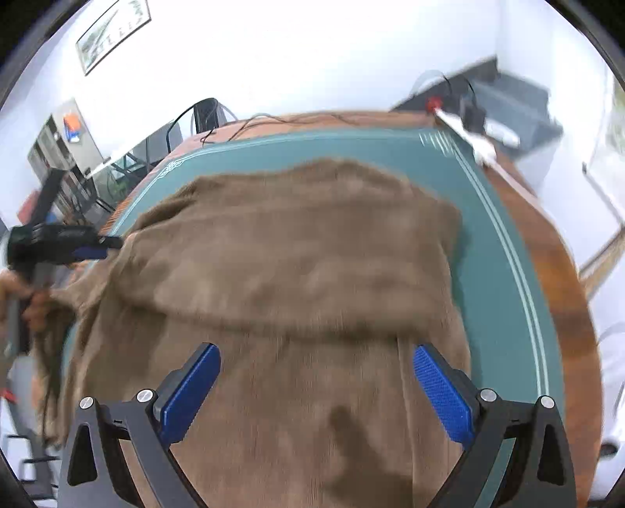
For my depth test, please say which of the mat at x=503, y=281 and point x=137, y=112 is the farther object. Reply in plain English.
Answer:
Point x=137, y=112 is farther.
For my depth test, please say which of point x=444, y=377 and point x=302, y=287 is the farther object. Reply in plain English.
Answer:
Point x=302, y=287 is farther.
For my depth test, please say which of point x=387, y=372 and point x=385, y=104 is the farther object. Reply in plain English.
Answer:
Point x=385, y=104 is farther.
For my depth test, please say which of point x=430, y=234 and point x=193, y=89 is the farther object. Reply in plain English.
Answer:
Point x=193, y=89 is farther.
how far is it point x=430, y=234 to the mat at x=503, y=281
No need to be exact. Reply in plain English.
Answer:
I get 12 cm.
